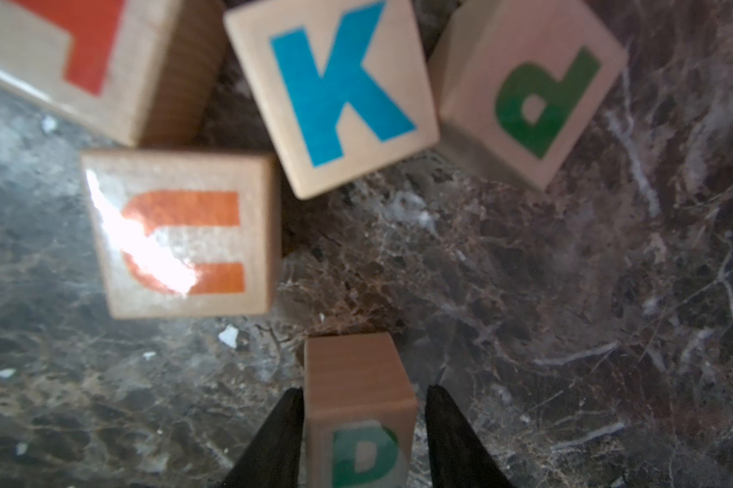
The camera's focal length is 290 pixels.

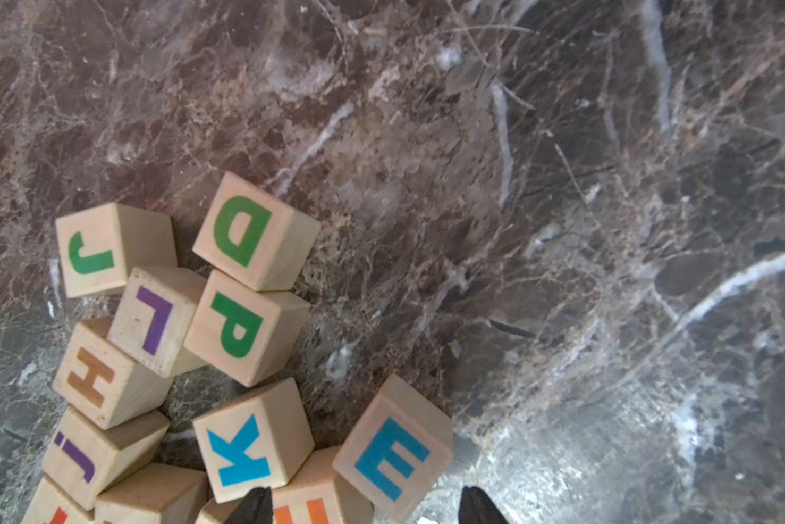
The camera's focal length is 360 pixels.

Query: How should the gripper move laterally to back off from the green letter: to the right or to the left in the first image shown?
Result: left
